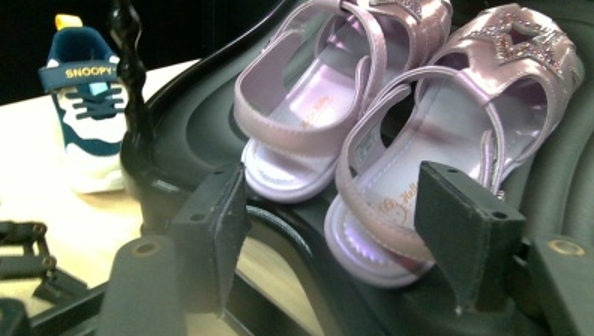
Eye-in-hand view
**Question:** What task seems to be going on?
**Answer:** The gripper seems to be handling or arranging shoes on a black rack.

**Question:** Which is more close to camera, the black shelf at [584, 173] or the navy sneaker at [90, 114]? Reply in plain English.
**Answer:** Out of the black shelf at [584, 173] and the navy sneaker at [90, 114], closest to the camera is the black shelf.

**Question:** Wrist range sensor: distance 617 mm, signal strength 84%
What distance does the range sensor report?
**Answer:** 617 mm

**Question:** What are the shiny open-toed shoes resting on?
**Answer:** A black plastic surface

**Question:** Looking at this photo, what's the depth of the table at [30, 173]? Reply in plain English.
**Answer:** From the lens, the table at [30, 173] is about 0.318 m away.

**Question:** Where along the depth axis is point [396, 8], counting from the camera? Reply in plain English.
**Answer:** The distance from the camera to point [396, 8] is 0.180 m.

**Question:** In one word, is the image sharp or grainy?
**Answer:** Grainy

